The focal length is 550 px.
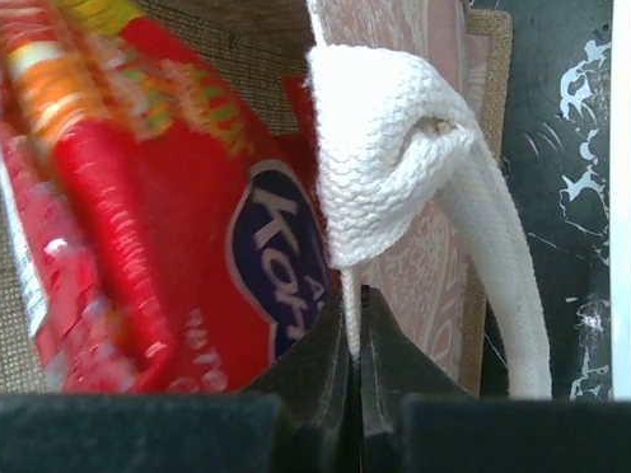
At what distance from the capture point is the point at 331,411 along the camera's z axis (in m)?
0.072

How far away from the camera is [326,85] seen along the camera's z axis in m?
0.097

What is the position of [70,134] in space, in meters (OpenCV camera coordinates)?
(-0.059, -0.025, 0.139)

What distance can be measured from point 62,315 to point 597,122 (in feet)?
0.884

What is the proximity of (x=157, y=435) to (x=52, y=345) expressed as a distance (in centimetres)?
11.3

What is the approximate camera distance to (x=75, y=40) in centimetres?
15.3

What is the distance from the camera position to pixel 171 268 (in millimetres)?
144

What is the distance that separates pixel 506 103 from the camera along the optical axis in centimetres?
30.6

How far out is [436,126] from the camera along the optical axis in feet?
0.342

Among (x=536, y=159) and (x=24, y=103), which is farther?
(x=536, y=159)

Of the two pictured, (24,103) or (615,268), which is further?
(615,268)

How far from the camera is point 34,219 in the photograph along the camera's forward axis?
0.134m

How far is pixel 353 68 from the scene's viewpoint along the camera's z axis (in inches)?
3.80

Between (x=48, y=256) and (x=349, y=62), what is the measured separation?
0.275 feet

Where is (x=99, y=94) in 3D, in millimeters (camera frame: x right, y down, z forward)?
(-56, -37, 147)

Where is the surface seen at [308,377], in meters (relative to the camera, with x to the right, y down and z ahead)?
(-0.001, 0.022, 0.086)

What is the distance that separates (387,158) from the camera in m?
0.097

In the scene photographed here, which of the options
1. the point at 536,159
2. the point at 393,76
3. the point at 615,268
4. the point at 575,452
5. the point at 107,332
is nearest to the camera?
the point at 575,452

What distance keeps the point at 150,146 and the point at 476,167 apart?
8.7cm

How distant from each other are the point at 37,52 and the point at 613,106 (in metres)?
0.201

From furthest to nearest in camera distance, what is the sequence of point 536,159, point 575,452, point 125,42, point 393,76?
point 536,159, point 125,42, point 393,76, point 575,452

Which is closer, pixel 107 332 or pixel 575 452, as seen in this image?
pixel 575 452
